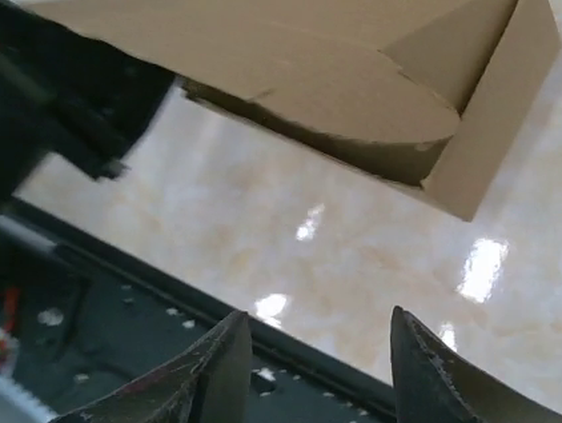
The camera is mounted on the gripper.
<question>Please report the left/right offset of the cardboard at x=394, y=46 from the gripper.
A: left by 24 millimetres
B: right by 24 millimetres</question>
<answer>B</answer>
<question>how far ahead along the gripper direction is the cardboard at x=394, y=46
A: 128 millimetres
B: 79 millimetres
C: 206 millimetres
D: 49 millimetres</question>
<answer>B</answer>
